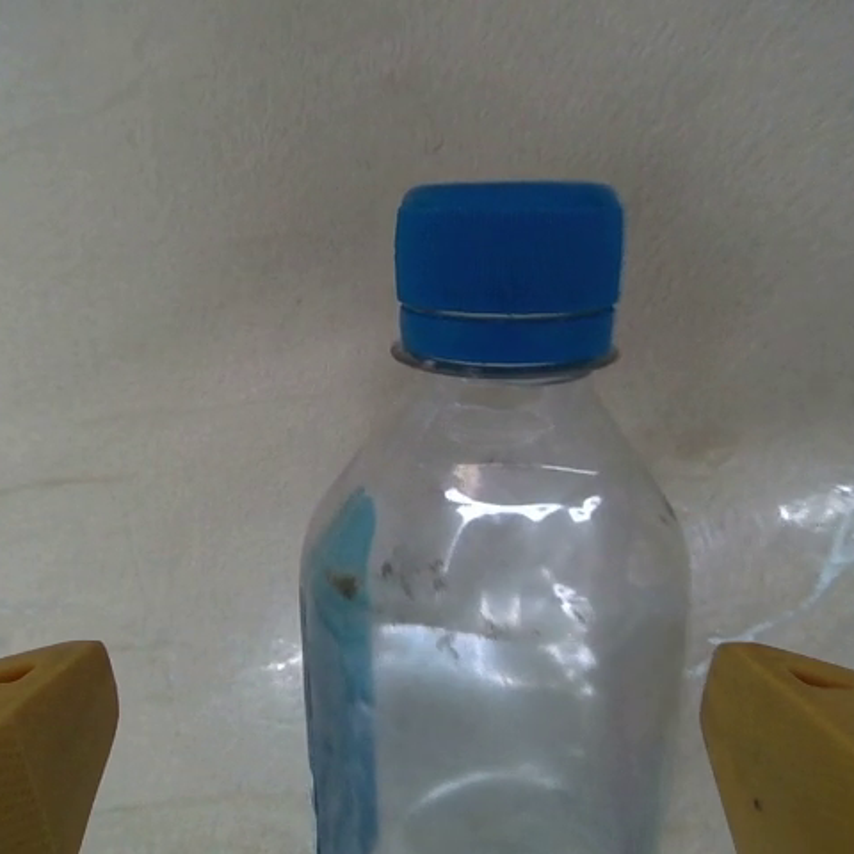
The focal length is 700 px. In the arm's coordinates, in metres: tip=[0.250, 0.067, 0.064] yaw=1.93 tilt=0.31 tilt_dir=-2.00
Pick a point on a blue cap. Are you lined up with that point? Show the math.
Blue cap: at (507, 267)
Where the gripper would land: (452, 560)
Offset right in the picture ~ 0.011 m
Offset up in the picture ~ 0.053 m
Picture right, in the arm's axes = (cos(yaw), sin(yaw)) = (cos(1.93), sin(1.93)) = (-0.352, 0.936)
Picture up, in the arm's axes = (-sin(yaw), cos(yaw)) = (-0.936, -0.352)
Move = offset right * picture right + offset up * picture up = 0.011 * (-0.352, 0.936) + 0.053 * (-0.936, -0.352) = (-0.053, -0.008) m
New position = tip + move = (0.250, 0.067) + (-0.053, -0.008) = (0.197, 0.059) m
Distance to move = sqrt((-0.053)**2 + (-0.008)**2) = 0.054 m
Lined up (within 0.02 m)? 0.054 >= 0.02, so no
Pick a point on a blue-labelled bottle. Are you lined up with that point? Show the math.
Blue-labelled bottle: at (497, 559)
Where the gripper would land: (452, 560)
Offset right in the picture ~ 0.009 m
Offset up in the picture ~ 0.000 m
Picture right, in the arm's axes = (cos(yaw), sin(yaw)) = (cos(1.93), sin(1.93)) = (-0.352, 0.936)
Picture up, in the arm's axes = (-sin(yaw), cos(yaw)) = (-0.936, -0.352)
Move = offset right * picture right + offset up * picture up = 0.009 * (-0.352, 0.936) + 0.000 * (-0.936, -0.352) = (-0.003, 0.008) m
New position = tip + move = (0.250, 0.067) + (-0.003, 0.008) = (0.247, 0.075) m
Distance to move = sqrt((-0.003)**2 + 0.008**2) = 0.009 m
Lined up (within 0.02 m)? 0.009 < 0.02, so yes
